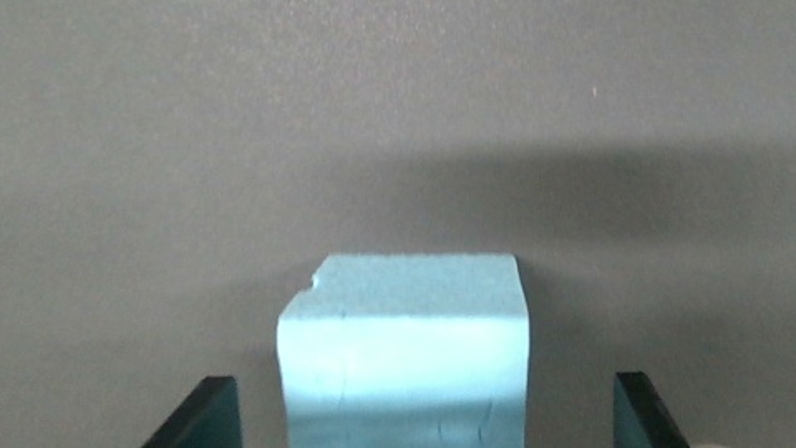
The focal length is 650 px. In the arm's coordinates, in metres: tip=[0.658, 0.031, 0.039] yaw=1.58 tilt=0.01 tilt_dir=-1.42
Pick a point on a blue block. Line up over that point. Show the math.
Blue block: at (405, 407)
Spot straight below the gripper: (429, 416)
Offset right in the picture ~ -0.004 m
Offset up in the picture ~ 0.012 m
Picture right, in the arm's axes = (cos(yaw), sin(yaw)) = (cos(1.58), sin(1.58)) = (-0.009, 1.000)
Picture up, in the arm's axes = (-sin(yaw), cos(yaw)) = (-1.000, -0.009)
Move = offset right * picture right + offset up * picture up = -0.004 * (-0.009, 1.000) + 0.012 * (-1.000, -0.009) = (-0.012, -0.004) m
Target = tip + move = (0.658, 0.031) + (-0.012, -0.004) = (0.646, 0.027) m
Distance to move = sqrt((-0.012)**2 + (-0.004)**2) = 0.013 m
Lined up before the move (within 0.02 m)? 0.013 < 0.02, so yes
